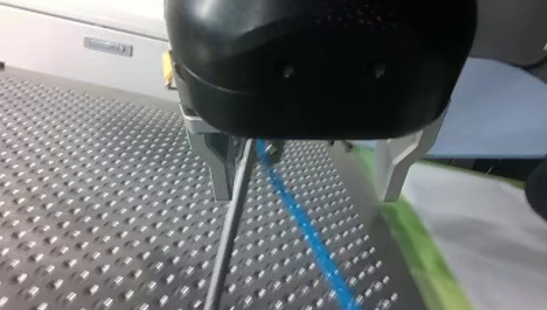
please estimate depth for pixel column 293, row 167
Answer in a sentence.
The picture puts pixel column 293, row 167 at a depth of 50.3 cm.
Compute the depth of pixel column 483, row 139 in camera coordinates. Answer in a sentence.
Seen from the camera, pixel column 483, row 139 lies at a depth of 75.6 cm.
What's the depth to pixel column 111, row 168? Answer in a sentence.
Along the camera's viewing axis, pixel column 111, row 168 is 38.8 cm out.
I want the one farther from the camera, pixel column 60, row 12 or pixel column 249, row 221. Answer in a sentence.
Comparing pixel column 249, row 221 and pixel column 60, row 12, the more distant object is pixel column 60, row 12.
Camera-to-pixel column 149, row 63 range? Answer in a sentence.
From the look of it, pixel column 149, row 63 is 107.9 cm from the camera.
Report the depth value at pixel column 99, row 71. Answer in a sentence.
Pixel column 99, row 71 has a depth from the camera of 107.6 cm.
So how far is pixel column 99, row 71 from pixel column 149, row 63? Answer in a sentence.
Going straight from pixel column 99, row 71 to pixel column 149, row 63 covers 13.0 cm.
